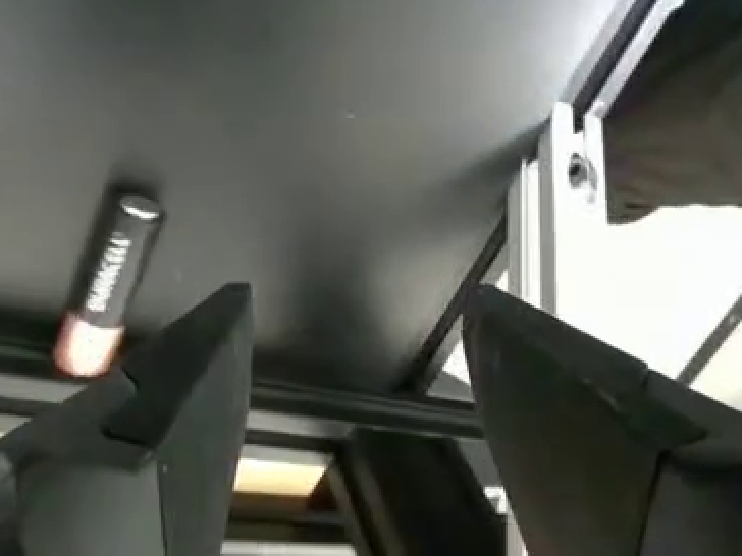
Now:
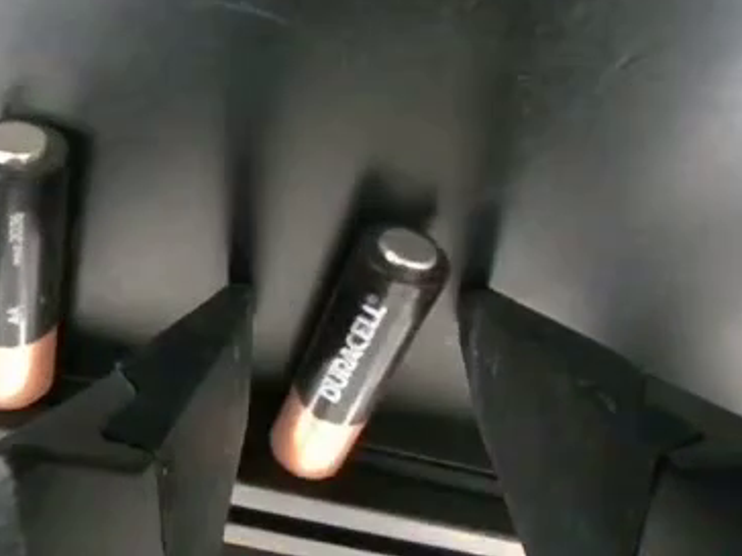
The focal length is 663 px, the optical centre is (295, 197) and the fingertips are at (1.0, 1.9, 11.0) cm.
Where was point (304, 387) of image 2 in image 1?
[77, 303]
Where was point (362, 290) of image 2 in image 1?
[112, 231]
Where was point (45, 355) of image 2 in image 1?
out of view
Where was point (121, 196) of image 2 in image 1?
out of view
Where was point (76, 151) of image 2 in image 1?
out of view
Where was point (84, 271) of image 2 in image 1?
out of view
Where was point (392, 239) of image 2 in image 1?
[130, 200]
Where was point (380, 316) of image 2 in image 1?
[124, 246]
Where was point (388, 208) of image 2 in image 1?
[131, 184]
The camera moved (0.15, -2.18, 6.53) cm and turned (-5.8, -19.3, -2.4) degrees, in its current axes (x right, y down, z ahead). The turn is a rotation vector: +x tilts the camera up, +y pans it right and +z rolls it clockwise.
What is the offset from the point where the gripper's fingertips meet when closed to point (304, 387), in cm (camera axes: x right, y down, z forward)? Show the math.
Same point in image 1: (77, 303)
Lens distortion: small
Corrected for the turn = (77, 303) rotated by (5.8, 19.3, 2.4) degrees = (306, 227)
Disparity in y = 227 - 387 = -160 px
Pixels from centre = 227 - 197 = 30 px
Depth = (focal length * move down - pixels from centre * move ahead) / disparity = (663 * (-2.18) - 30 * 6.53) / (-160) = (-1445.34 - 195.9) / (-160) = -1641.24 / (-160) = 10.3 cm
Right of the camera = (x - centre x) * depth / focal length = (304 - 295) * 10.3 / 663 = 0.1 cm
Down from the camera = (y - centre y) * depth / focal length = (387 - 197) * 10.3 / 663 = 3.0 cm
From the fingertips = (right, down, depth) - fingertips = (0.1, 3.0, 10.3) - (1.0, 1.9, 11.0) = (-0.9, 1.1, -0.7) cm
Between the fingers? yes
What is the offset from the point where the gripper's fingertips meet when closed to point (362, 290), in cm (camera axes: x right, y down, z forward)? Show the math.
Same point in image 1: (112, 231)
Lens distortion: small
Corrected for the turn = (112, 231) rotated by (5.8, 19.3, 2.4) degrees = (340, 160)
Disparity in y = 160 - 290 = -130 px
Pixels from centre = 160 - 197 = -37 px
Depth = (focal length * move down - pixels from centre * move ahead) / disparity = (663 * (-2.18) - (-37) * 6.53) / (-130) = (-1445.34 - (-241.61)) / (-130) = -1203.73 / (-130) = 9.3 cm
Right of the camera = (x - centre x) * depth / focal length = (362 - 295) * 9.3 / 663 = 0.9 cm
Down from the camera = (y - centre y) * depth / focal length = (290 - 197) * 9.3 / 663 = 1.3 cm
From the fingertips = (right, down, depth) - fingertips = (0.9, 1.3, 9.3) - (1.0, 1.9, 11.0) = (-0.1, -0.6, -1.7) cm
Between the fingers? maybe
